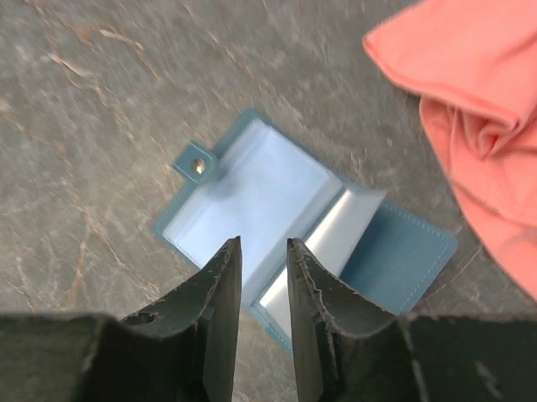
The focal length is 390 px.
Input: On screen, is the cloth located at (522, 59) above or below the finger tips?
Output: above
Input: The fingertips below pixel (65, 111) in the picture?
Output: yes
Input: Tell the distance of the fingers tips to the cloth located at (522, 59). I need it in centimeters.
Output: 20
